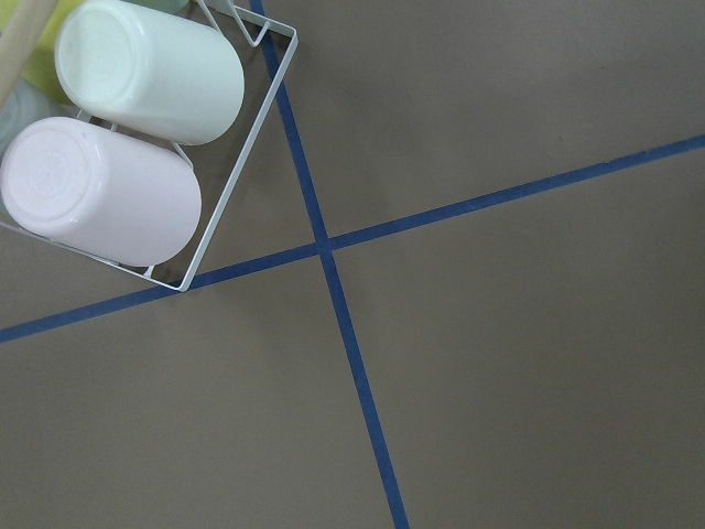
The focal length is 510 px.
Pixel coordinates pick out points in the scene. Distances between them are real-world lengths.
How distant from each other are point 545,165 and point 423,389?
0.653 feet

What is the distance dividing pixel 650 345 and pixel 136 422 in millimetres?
387

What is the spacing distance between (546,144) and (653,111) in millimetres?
92

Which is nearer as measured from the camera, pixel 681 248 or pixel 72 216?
pixel 72 216

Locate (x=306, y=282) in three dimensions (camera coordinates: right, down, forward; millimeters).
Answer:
(-35, 12, 391)

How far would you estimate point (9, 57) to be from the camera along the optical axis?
23.4cm

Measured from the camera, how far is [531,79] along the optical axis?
1.357ft

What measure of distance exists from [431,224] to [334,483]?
8.08 inches

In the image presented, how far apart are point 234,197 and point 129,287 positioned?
104 mm

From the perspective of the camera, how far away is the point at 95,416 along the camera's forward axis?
0.376 meters

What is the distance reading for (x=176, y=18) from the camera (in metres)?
0.280

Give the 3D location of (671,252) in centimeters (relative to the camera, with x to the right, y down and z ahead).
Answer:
(24.6, -1.1, 39.4)

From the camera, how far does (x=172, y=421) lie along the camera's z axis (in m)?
0.376

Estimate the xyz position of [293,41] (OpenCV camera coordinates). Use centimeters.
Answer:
(-4.8, -18.1, 40.9)

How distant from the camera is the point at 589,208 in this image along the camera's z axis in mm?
399

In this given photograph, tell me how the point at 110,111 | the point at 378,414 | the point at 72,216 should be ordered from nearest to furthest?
the point at 72,216
the point at 110,111
the point at 378,414

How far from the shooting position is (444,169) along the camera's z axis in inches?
15.88

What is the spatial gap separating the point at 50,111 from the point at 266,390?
0.226m

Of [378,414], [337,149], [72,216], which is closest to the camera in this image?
[72,216]

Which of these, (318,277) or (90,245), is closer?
(90,245)

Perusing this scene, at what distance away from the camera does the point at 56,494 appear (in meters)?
0.369

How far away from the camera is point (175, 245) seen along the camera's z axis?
299 mm

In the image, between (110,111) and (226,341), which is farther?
(226,341)
